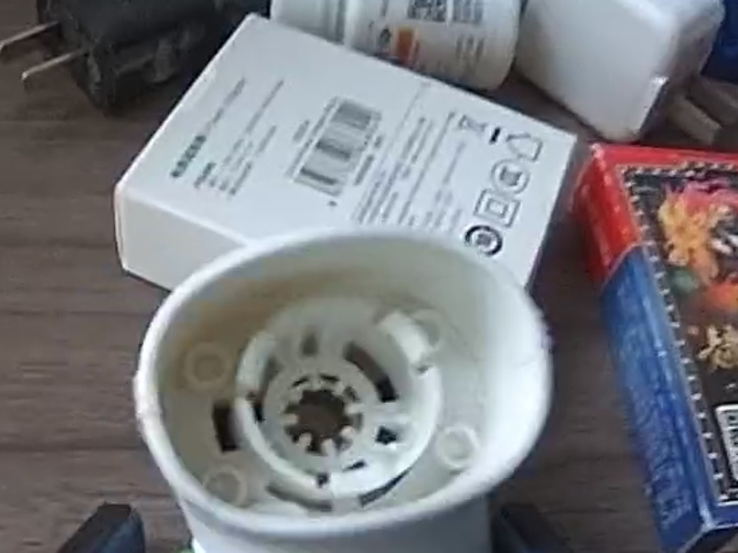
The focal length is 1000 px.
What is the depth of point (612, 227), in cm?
20.5
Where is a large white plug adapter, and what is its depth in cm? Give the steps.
Position in the image: (338, 397)
Endpoints: (183, 513), (527, 453)
Size in the image = √((527 - 183)² + (513 - 453)²) = 349 px
Real size ≈ 4.2 cm
Depth = focal length × real size / size in the image = 1000 × 4.2 / 349 = 12.0 cm
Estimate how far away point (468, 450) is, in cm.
12.8
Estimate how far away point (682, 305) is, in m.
0.190
